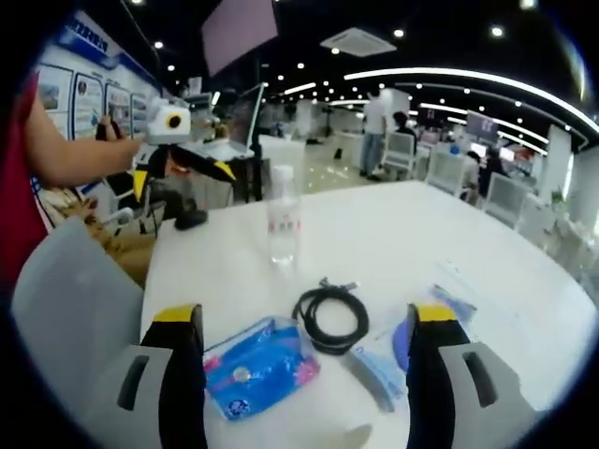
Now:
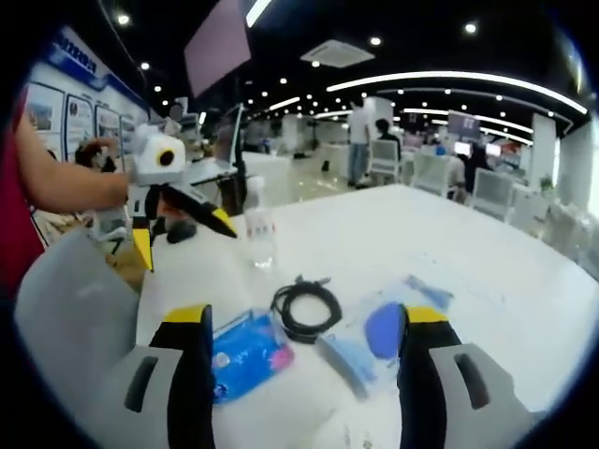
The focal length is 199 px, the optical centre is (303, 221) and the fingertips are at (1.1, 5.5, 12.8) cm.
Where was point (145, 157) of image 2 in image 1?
[156, 122]
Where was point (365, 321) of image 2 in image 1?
[393, 333]
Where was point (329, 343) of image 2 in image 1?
[358, 357]
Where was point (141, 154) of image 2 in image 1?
[152, 121]
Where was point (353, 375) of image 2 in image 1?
[382, 391]
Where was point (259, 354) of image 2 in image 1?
[283, 367]
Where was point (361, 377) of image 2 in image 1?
[389, 393]
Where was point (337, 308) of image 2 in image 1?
[365, 317]
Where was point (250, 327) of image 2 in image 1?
[272, 336]
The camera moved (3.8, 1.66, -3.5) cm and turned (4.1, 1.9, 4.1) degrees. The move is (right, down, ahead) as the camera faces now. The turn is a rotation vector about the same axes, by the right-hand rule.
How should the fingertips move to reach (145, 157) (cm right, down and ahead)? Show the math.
Same point in image 1: (156, 122)
Lens distortion: too large to triangulate
Estimated depth ≈ 17.9 cm
Right of the camera ≈ -19.6 cm
Down from the camera ≈ -7.9 cm
Offset = (right, down, depth) - fingertips = (-19.6, -7.9, 17.9) - (1.1, 5.5, 12.8) = (-20.7, -13.4, 5.1) cm
Would the fingertips close on that exact spot? no
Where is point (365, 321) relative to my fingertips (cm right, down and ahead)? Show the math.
Same point in image 1: (393, 333)
Lens distortion: too large to triangulate
Estimated depth ≈ 24.9 cm
Right of the camera ≈ 8.8 cm
Down from the camera ≈ 14.4 cm
Offset = (right, down, depth) - fingertips = (8.8, 14.4, 24.9) - (1.1, 5.5, 12.8) = (7.7, 8.9, 12.1) cm
Would the fingertips close on that exact spot? no
